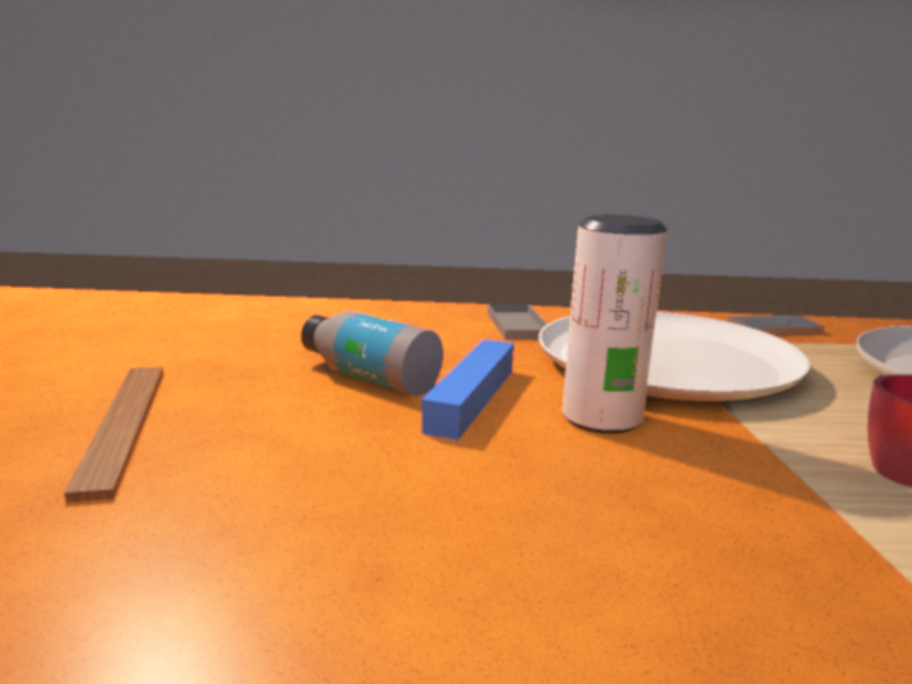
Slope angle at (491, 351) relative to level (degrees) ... 0
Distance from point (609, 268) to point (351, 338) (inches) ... 7.7
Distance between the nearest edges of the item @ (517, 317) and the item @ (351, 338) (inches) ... 5.1
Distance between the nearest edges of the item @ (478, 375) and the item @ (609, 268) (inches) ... 2.1
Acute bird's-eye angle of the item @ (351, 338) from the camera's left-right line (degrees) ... 36
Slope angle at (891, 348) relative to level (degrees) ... 29
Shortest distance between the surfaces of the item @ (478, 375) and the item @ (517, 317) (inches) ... 3.2
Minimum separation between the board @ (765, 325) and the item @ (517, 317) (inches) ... 7.4
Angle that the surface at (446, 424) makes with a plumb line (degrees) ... 0
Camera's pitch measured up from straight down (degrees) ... 73
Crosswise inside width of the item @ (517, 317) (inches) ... 1.6
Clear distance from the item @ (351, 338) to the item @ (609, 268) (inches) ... 3.7
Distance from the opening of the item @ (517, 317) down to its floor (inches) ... 0.3
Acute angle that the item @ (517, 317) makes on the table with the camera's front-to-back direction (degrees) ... 9
